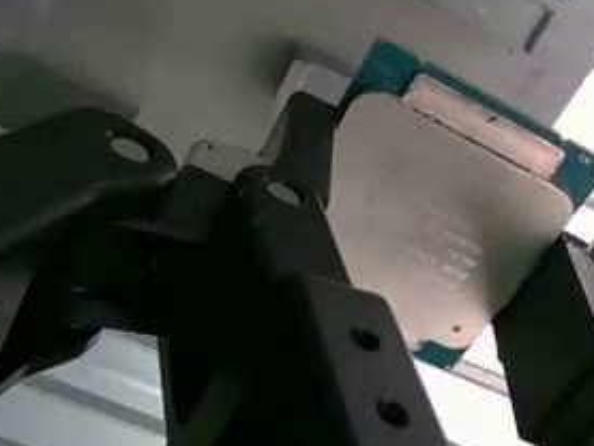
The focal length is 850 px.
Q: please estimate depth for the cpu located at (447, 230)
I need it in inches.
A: About 5.8 inches
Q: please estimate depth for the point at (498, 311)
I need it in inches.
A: About 6.1 inches
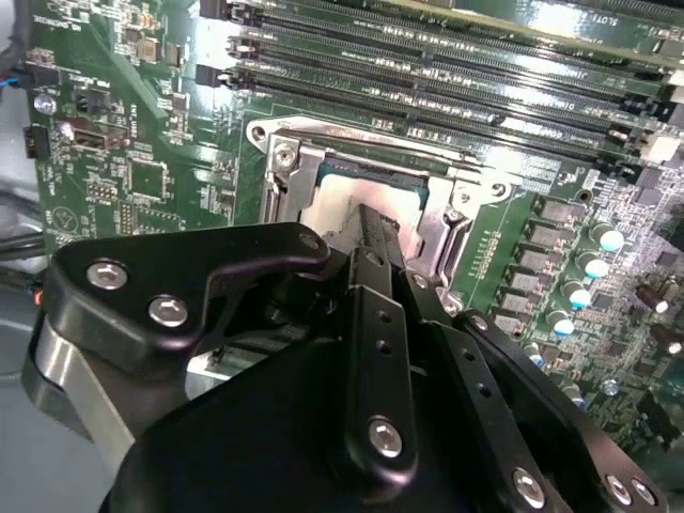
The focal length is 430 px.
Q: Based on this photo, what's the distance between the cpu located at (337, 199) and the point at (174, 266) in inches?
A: About 3.6 inches
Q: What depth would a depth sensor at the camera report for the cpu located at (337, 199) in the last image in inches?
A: About 6.5 inches
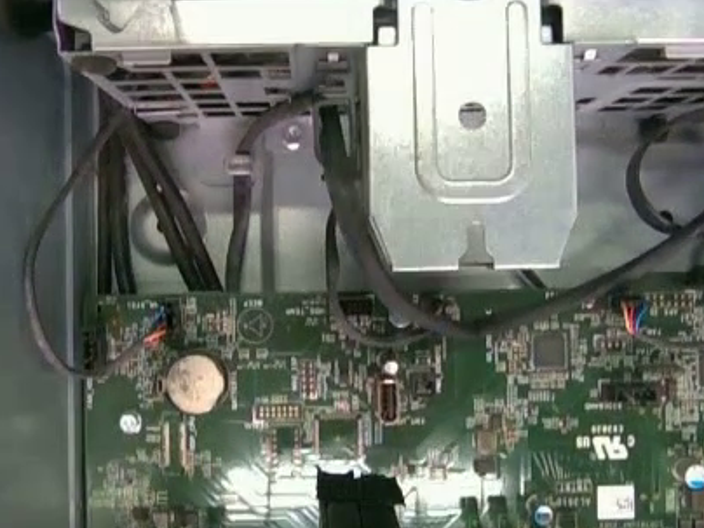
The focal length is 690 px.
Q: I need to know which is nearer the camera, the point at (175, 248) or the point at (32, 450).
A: The point at (32, 450)
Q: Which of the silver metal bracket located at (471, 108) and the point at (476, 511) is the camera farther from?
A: The point at (476, 511)
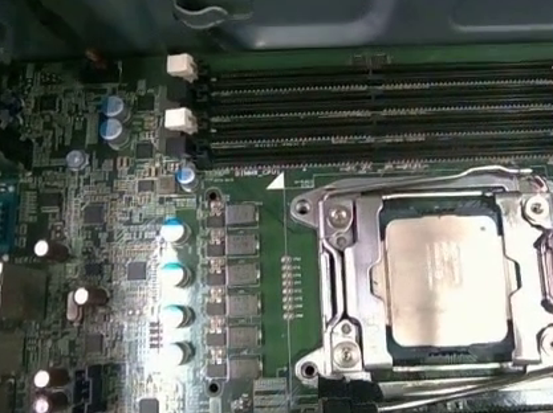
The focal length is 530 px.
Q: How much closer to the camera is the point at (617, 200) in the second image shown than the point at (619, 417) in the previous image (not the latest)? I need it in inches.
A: 3.5 inches
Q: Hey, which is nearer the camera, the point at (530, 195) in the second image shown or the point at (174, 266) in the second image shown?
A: The point at (174, 266) in the second image shown
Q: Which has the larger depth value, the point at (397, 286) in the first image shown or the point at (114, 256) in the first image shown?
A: The point at (397, 286) in the first image shown
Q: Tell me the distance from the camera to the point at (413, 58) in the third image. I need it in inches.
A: About 6.4 inches
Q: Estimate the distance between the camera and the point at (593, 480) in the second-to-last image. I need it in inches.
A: About 9.9 inches
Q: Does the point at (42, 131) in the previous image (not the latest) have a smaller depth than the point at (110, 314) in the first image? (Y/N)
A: N
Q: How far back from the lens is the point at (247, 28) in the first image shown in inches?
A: About 9.4 inches
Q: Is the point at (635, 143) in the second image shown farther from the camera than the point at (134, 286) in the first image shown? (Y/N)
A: Y
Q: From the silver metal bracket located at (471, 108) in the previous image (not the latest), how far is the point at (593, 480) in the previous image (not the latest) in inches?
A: About 6.1 inches
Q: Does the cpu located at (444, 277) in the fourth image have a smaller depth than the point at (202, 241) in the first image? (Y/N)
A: N
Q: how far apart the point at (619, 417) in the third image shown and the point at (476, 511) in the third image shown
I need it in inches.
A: About 2.4 inches
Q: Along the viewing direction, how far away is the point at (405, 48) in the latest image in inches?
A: About 8.0 inches
